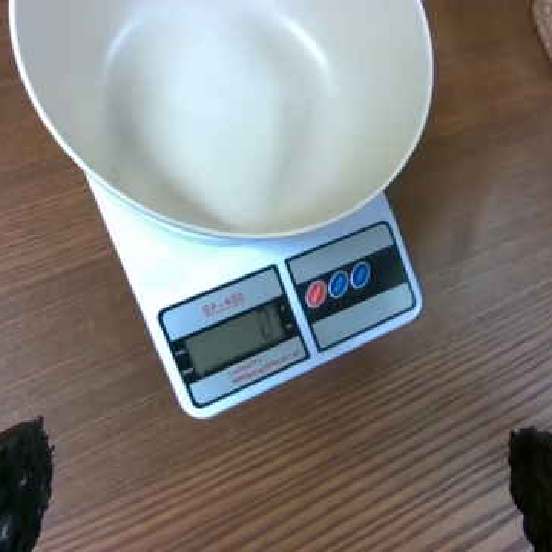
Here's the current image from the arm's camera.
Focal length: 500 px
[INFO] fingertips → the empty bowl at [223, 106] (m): 0.207
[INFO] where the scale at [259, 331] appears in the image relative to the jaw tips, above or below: above
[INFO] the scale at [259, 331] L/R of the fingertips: left
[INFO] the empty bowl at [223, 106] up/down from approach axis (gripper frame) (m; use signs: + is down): -0.038
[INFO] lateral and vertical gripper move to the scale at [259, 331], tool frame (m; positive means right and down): (-0.017, 0.072)
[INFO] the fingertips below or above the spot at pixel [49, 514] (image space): above
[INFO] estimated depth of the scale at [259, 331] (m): 0.268
